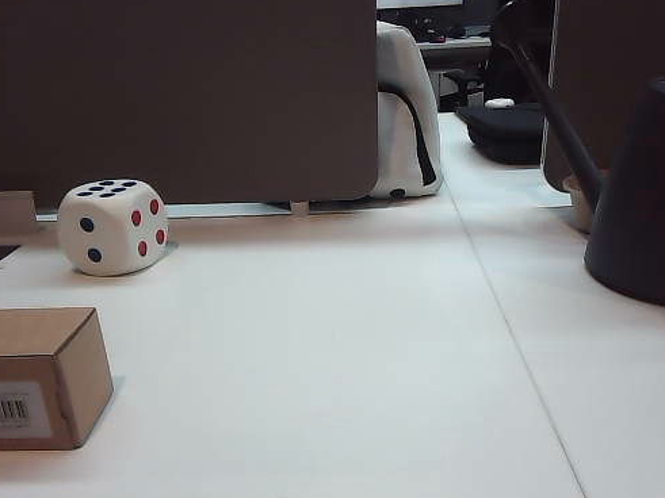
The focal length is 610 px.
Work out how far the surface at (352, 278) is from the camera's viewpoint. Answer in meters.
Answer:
0.599 m
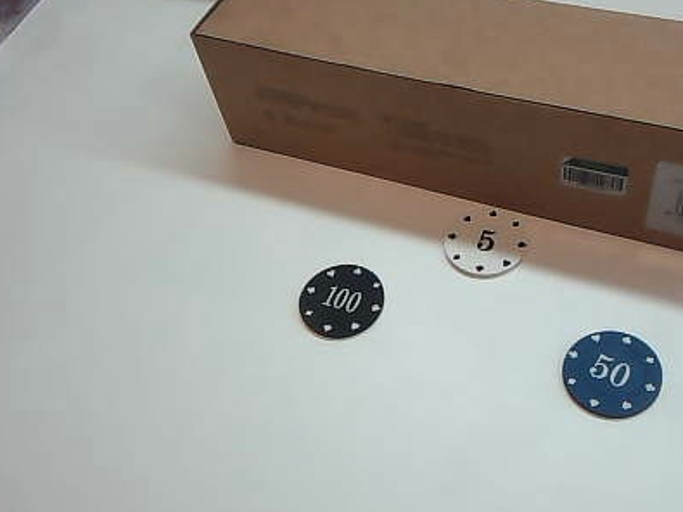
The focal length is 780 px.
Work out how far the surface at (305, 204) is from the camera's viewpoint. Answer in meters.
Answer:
0.390 m
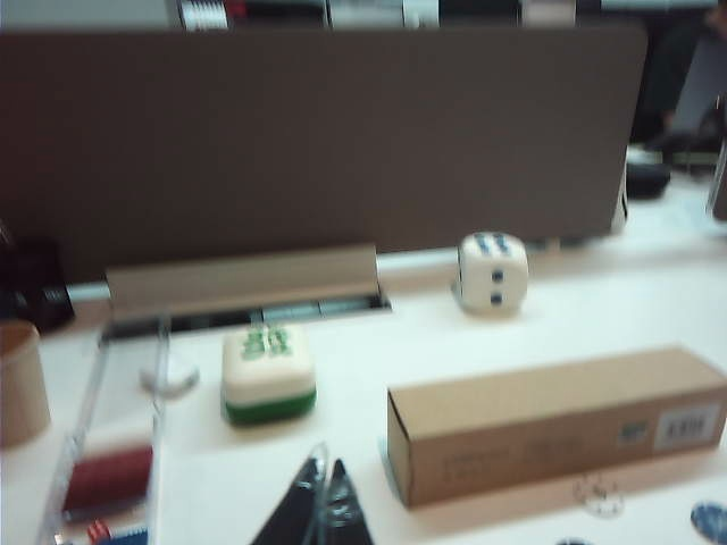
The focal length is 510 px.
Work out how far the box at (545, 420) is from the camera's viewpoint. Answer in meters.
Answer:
0.402 m
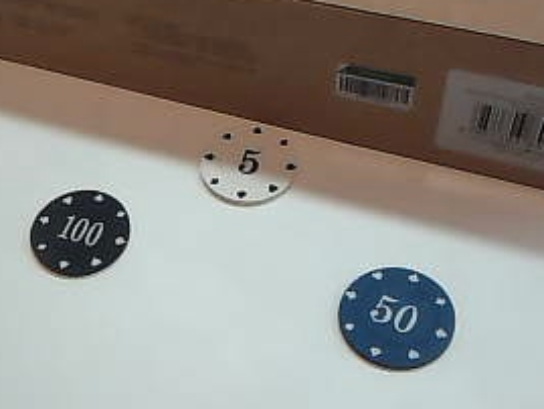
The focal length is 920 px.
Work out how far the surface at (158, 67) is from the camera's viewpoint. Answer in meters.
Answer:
0.369 m
